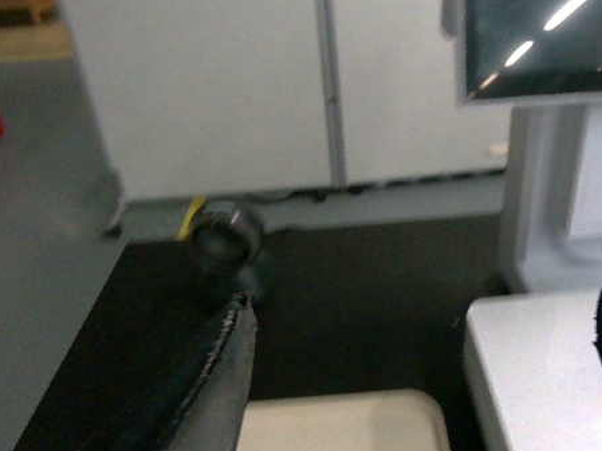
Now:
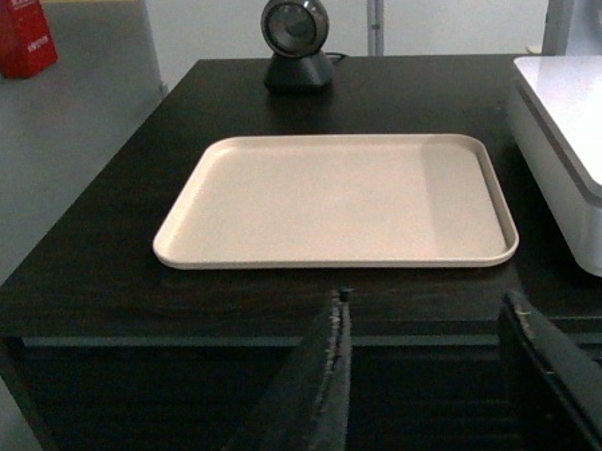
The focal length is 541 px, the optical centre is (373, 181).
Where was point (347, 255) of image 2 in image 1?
out of view
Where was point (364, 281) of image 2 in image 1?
out of view
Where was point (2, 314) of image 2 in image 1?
out of view
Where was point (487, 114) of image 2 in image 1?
[443, 335]
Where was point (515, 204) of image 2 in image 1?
out of view
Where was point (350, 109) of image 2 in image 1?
[293, 331]
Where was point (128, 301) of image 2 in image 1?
out of view
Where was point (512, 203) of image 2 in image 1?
out of view
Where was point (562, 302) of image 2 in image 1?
out of view
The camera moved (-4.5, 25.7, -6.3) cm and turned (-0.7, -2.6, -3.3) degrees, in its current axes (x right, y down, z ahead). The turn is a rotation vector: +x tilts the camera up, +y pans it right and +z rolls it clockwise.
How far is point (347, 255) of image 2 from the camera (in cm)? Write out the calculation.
In image 1: out of view, so can't triangulate
Estimated depth ≈ 44.3 cm
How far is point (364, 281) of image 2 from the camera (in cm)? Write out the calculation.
In image 1: out of view, so can't triangulate
Estimated depth ≈ 41.9 cm
